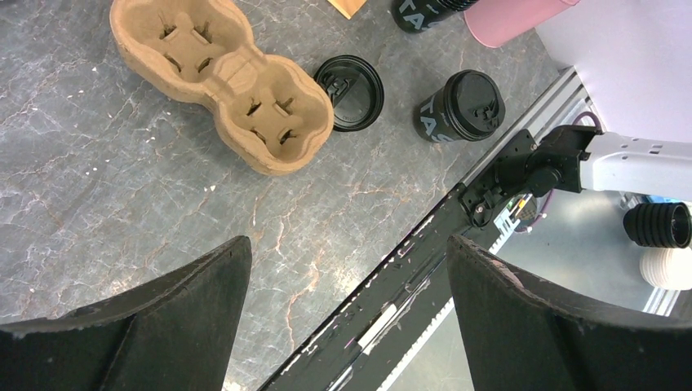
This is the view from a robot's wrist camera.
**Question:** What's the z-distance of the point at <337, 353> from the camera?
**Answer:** approximately 44.2cm

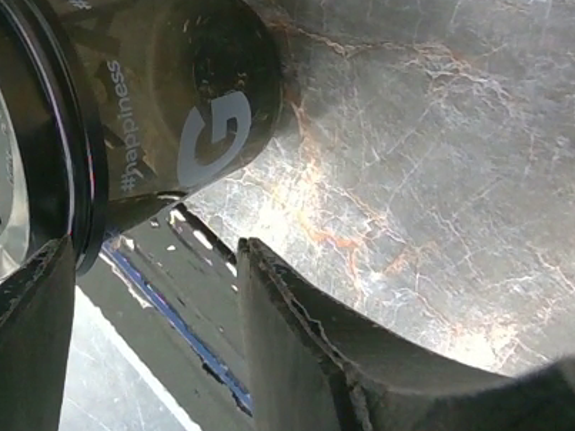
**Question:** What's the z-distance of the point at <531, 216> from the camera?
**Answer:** approximately 18.5cm

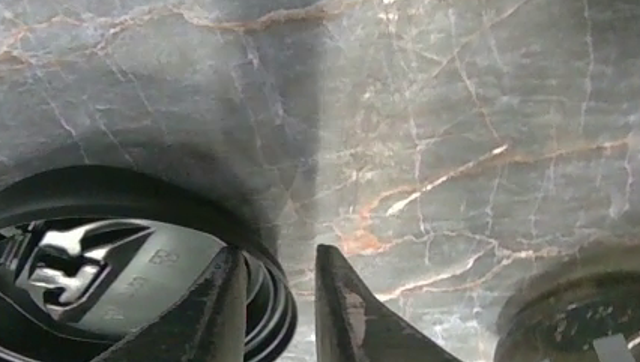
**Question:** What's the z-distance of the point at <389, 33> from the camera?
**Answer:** approximately 12.6cm

